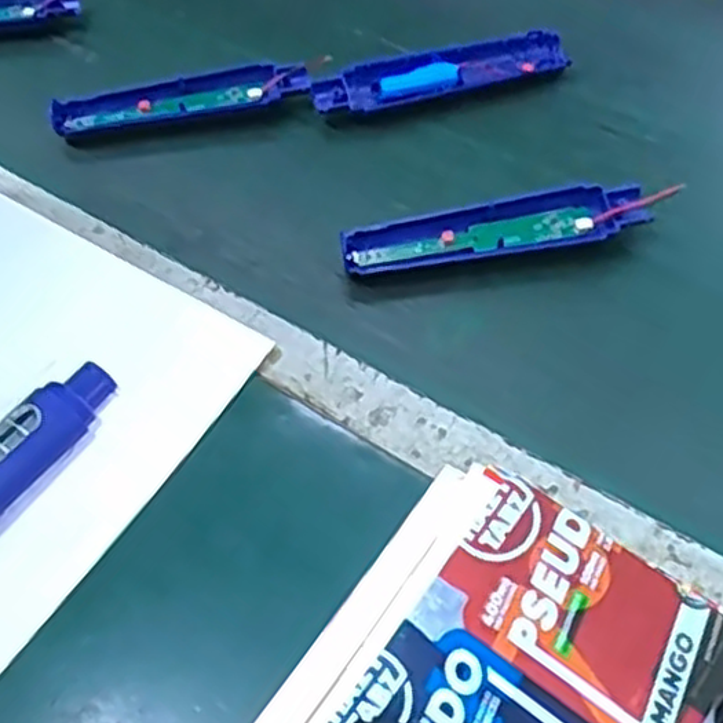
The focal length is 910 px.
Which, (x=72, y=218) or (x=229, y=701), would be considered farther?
(x=72, y=218)

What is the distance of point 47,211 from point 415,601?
1.077 feet

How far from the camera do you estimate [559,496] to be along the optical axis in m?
0.442

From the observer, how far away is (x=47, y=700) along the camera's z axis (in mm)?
399

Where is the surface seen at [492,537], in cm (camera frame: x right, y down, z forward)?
(5.8, 7.8, 41.2)

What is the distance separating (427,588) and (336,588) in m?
0.043

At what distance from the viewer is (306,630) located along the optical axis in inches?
16.24

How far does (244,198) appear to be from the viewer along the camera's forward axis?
580 mm

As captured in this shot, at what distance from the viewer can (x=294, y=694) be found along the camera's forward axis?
395 mm

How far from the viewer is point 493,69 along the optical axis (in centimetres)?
61.0

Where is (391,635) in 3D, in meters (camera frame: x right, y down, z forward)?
(0.013, 0.117, 0.398)

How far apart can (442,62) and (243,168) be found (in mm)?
154

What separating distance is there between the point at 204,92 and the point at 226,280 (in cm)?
15.4

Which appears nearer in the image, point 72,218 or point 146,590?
point 146,590

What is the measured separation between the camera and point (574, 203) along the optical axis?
529mm

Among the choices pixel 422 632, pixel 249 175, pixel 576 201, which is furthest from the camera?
pixel 249 175

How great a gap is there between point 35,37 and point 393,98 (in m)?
0.289

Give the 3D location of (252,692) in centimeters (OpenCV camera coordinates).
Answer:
(-4.7, 14.3, 40.0)

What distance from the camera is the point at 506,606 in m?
0.399

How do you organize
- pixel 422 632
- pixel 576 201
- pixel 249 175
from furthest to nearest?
pixel 249 175
pixel 576 201
pixel 422 632

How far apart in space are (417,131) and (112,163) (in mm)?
208

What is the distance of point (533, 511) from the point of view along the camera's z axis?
41.6 centimetres

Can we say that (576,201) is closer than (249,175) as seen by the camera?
Yes
